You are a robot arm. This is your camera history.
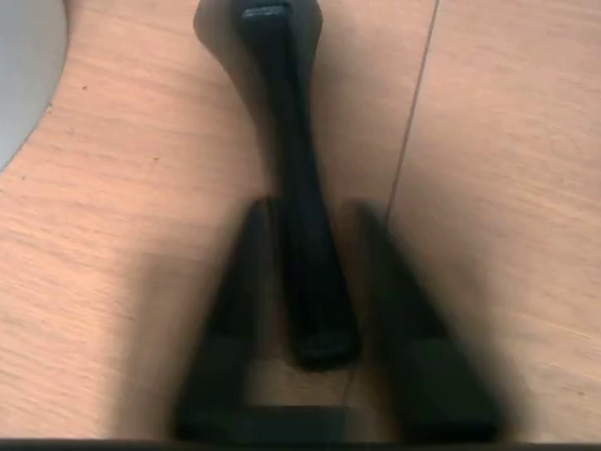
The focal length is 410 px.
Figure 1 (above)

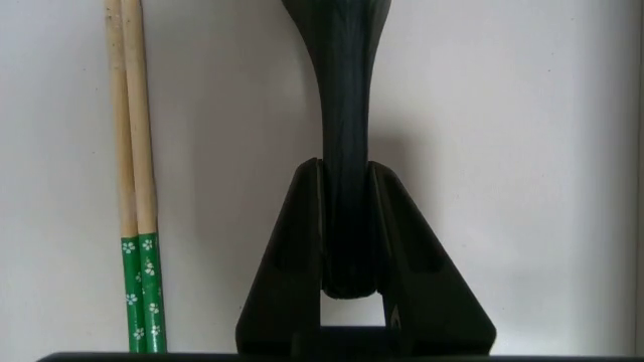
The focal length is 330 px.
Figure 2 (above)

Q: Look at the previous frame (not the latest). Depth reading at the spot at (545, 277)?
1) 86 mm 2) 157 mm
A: 2)
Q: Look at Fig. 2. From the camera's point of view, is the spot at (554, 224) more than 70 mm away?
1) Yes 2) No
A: 1)
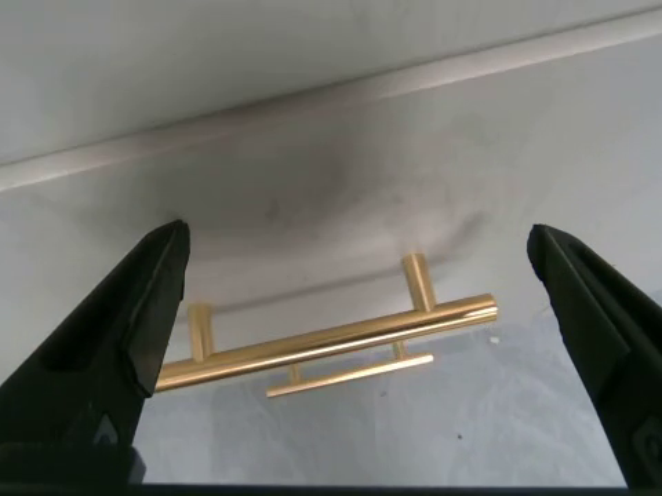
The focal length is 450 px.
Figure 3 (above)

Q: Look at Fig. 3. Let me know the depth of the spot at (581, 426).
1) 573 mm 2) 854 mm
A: 1)
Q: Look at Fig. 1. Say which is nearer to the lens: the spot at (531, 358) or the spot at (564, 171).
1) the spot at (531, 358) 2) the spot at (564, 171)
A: 1)
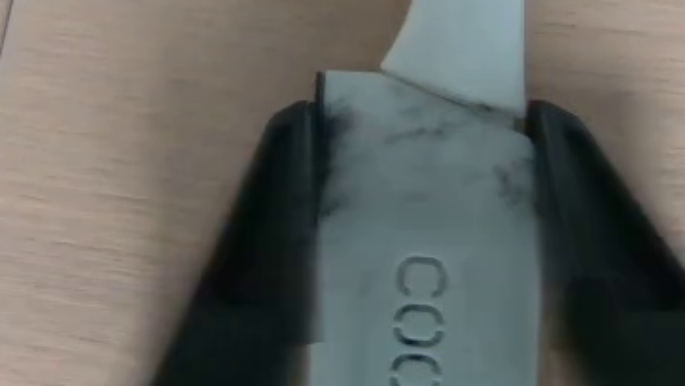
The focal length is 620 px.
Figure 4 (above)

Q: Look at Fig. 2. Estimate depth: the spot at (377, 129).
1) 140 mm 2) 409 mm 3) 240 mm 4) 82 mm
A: 1)
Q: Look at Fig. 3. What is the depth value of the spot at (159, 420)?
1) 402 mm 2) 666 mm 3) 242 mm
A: 2)
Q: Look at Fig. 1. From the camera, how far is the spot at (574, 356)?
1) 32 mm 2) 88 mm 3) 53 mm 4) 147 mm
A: 4)
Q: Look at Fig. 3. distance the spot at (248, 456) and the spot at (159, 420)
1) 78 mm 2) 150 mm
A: 2)
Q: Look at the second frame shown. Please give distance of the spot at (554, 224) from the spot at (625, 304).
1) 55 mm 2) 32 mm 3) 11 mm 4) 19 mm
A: 1)
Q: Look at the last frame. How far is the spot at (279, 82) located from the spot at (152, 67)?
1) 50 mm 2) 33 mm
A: 2)
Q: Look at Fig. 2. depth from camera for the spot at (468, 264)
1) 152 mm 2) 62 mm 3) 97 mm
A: 1)
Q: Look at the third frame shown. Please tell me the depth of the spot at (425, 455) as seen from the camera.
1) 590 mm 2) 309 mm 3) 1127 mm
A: 1)
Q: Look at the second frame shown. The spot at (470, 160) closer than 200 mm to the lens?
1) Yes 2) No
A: 1)
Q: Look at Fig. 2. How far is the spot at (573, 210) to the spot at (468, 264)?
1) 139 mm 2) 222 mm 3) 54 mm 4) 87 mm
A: 3)
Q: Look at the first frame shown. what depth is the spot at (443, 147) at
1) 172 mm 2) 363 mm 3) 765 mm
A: 1)
